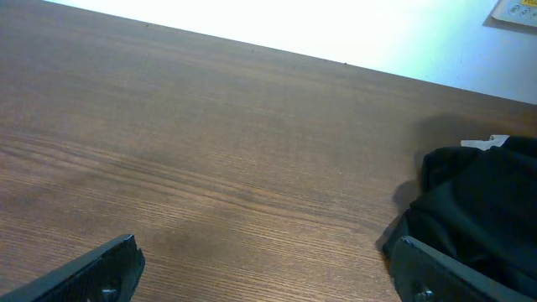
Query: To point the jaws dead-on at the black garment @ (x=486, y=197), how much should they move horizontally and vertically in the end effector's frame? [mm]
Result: right: 206 millimetres; down: 75 millimetres
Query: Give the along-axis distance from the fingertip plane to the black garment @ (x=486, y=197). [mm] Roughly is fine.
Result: 142 millimetres
